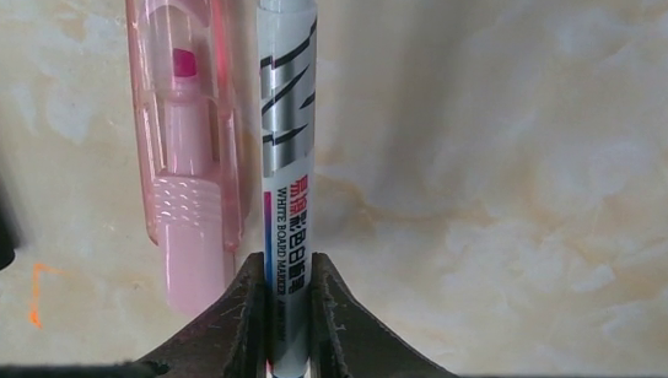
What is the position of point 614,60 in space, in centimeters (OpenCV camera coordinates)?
(6.5, -3.0, 12.6)

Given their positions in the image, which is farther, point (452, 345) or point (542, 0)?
point (452, 345)

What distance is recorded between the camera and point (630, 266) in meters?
0.155

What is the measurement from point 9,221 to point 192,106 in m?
0.082

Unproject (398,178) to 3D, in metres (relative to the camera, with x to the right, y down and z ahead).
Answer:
(0.017, -0.003, 0.145)

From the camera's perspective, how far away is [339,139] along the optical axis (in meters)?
0.140

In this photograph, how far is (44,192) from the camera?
15.4 cm

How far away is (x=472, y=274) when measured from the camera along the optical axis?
6.29 inches

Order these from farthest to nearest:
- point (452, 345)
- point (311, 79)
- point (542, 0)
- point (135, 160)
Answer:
point (452, 345)
point (135, 160)
point (542, 0)
point (311, 79)

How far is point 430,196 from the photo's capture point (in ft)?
0.484

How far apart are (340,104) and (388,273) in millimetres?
55

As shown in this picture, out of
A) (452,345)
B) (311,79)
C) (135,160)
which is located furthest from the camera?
(452,345)

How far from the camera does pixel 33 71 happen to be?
0.444 ft

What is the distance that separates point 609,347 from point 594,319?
0.046 ft

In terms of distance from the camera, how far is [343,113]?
0.447ft

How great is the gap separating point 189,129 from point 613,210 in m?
0.114

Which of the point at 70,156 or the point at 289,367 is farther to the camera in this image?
the point at 70,156

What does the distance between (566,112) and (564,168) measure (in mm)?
16

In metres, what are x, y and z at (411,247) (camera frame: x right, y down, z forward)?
(0.022, 0.017, 0.156)

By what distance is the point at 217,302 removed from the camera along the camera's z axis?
0.337ft

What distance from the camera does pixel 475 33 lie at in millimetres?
125

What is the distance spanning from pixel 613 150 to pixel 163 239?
0.121 meters
